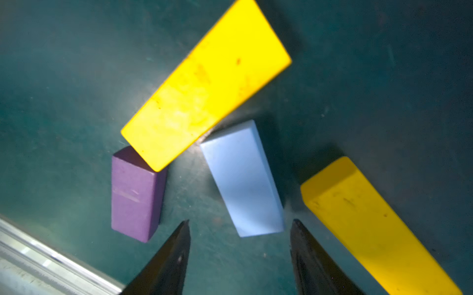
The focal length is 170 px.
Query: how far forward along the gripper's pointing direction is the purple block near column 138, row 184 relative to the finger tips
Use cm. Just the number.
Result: 1.7
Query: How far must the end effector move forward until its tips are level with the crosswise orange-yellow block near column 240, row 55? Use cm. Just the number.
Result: 1.5
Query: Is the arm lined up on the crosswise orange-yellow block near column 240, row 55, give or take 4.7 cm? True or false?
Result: False.
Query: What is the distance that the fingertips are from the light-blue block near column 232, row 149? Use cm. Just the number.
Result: 4.9
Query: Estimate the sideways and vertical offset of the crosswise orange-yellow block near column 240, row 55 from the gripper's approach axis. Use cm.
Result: right by 0.1; up by 8.7
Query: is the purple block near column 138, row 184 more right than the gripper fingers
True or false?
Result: False.
